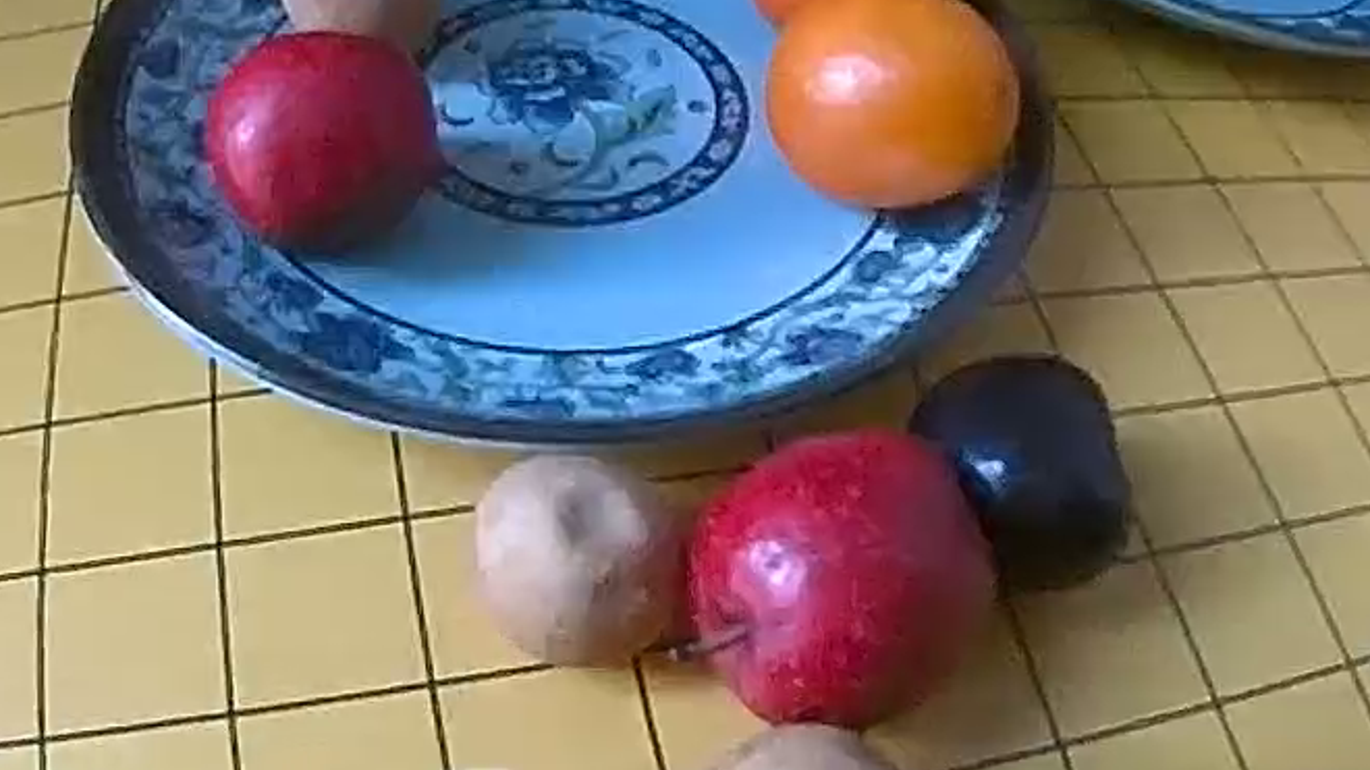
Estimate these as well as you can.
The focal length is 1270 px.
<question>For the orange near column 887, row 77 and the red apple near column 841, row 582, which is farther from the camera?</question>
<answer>The orange</answer>
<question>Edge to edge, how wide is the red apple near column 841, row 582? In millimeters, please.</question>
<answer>31 millimeters</answer>
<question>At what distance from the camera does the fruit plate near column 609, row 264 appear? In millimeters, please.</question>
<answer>171 millimeters</answer>
